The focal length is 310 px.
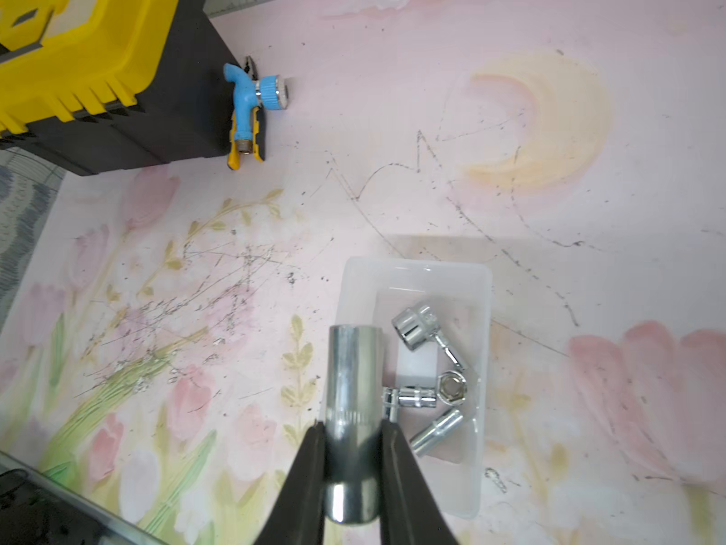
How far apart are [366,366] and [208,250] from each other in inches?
14.53

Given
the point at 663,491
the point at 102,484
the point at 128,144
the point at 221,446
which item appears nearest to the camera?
the point at 663,491

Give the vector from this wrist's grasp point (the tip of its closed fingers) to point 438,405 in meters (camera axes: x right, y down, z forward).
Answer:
(0.068, 0.058, 0.172)

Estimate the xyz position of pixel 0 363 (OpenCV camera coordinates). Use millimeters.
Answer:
(-575, 135, 458)

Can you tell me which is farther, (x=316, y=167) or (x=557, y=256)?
(x=316, y=167)

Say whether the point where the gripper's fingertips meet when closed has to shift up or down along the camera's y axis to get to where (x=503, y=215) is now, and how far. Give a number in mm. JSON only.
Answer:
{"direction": "up", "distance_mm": 99}

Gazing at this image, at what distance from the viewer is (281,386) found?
315 mm

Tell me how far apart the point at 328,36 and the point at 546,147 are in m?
0.332

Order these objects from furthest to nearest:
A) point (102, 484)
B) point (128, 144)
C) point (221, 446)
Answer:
point (128, 144), point (102, 484), point (221, 446)

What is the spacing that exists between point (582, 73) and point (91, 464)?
68.0 cm

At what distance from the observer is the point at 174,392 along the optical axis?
0.351 meters

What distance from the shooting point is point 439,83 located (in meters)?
0.356

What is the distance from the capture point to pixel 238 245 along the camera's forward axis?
0.380 meters

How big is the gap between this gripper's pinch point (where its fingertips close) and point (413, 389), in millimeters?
182

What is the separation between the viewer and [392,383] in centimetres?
28.3

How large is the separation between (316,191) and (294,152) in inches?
2.76

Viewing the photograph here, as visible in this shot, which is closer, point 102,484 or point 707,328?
point 707,328

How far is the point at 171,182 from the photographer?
450 millimetres

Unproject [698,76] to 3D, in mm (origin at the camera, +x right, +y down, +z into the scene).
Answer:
(294, -160, 278)

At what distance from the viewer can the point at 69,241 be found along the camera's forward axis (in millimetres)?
487

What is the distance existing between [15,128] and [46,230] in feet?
0.749

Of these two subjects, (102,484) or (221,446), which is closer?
(221,446)

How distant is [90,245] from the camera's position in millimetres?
469

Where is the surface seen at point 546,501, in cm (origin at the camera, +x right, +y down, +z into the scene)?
(13.4, 15.6, 23.4)

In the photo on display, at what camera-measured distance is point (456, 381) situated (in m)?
0.242

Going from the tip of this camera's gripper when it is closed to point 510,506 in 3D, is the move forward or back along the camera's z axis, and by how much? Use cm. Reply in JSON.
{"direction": "forward", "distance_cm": 14.2}

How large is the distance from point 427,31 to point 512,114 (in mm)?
161
